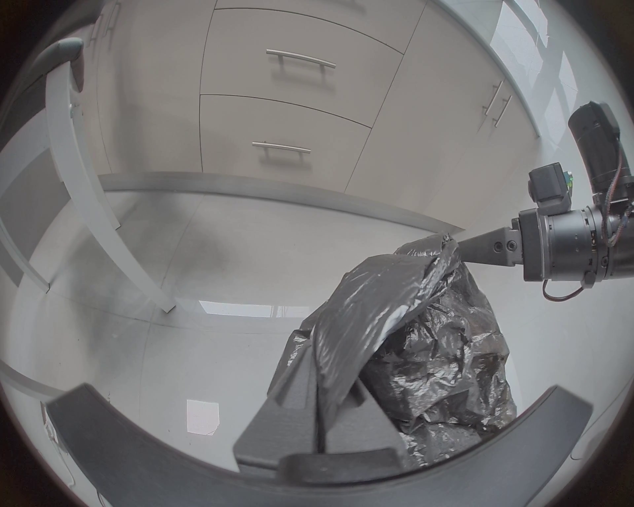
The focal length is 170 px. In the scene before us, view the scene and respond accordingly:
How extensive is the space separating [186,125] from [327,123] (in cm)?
37.2

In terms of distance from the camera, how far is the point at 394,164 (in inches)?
18.91

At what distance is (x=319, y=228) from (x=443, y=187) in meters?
0.520

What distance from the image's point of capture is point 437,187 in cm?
55.3

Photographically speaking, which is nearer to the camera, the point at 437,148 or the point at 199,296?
the point at 199,296

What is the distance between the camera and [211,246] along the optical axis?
1.357 ft

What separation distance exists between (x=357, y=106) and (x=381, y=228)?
18.52 inches

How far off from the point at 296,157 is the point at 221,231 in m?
0.301

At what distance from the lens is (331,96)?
32.1cm

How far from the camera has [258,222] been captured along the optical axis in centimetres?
51.5

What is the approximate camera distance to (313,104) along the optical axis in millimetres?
333

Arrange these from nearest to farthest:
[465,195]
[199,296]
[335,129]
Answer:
[199,296] → [335,129] → [465,195]

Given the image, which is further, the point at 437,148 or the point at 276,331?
the point at 437,148

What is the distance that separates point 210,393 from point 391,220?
860 mm

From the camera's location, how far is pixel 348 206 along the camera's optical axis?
664 mm

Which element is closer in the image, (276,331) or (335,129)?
(276,331)

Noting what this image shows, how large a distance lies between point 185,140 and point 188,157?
5.2cm

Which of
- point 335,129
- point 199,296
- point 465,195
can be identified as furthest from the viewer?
point 465,195

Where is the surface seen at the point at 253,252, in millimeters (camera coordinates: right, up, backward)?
(-168, 5, -441)

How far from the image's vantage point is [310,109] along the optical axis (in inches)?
13.44

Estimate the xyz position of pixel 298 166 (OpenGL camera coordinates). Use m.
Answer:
(-0.053, 0.256, -0.464)

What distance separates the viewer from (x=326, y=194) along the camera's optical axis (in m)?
0.610

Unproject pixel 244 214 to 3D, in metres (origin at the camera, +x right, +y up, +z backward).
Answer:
(-0.233, 0.131, -0.523)
